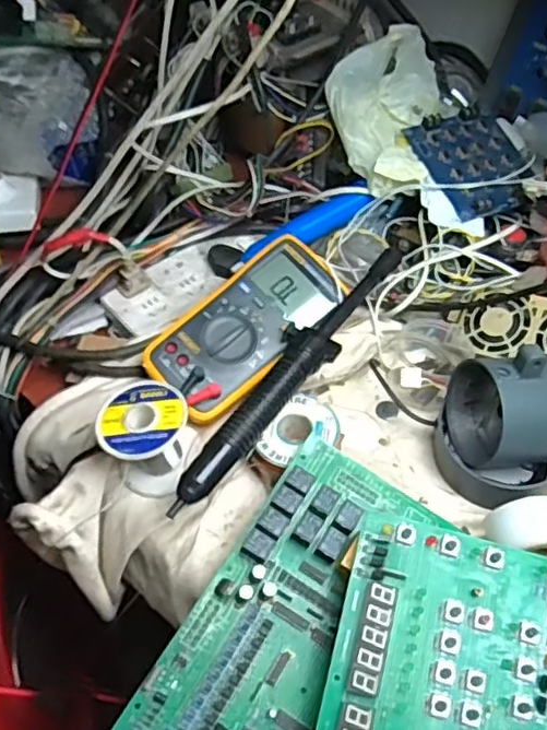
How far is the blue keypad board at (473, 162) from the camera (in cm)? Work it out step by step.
Opposite edges: (445, 118), (507, 211)
Real span ≈ 11.1 cm
Span in pixels = √((507 − 445)² + (211 − 118)²) = 112 px
Focal length ≈ 680 px
Distance = focal length × real span ÷ span in pixels = 680 × 11.1 ÷ 112 = 67.4 cm
